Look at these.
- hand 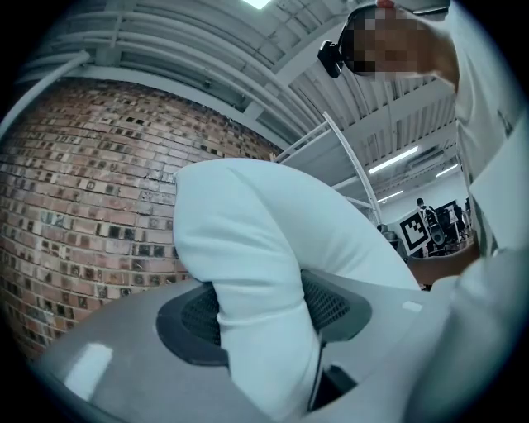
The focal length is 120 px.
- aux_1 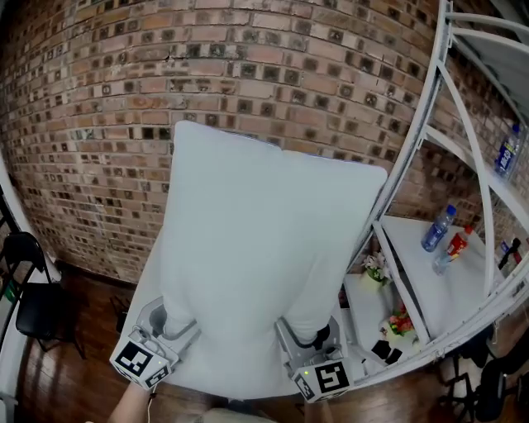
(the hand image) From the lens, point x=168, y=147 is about 59.1 cm away.
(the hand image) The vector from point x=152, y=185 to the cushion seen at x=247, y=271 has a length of 69.4 cm.
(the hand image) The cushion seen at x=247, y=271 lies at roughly 8.0 cm from the camera.
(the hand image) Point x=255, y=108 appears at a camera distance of 120.3 cm.
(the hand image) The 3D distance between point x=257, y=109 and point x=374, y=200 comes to 148.2 cm.
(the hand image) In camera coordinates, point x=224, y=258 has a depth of 8.3 cm.
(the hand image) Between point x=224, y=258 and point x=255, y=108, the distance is 166.3 cm.
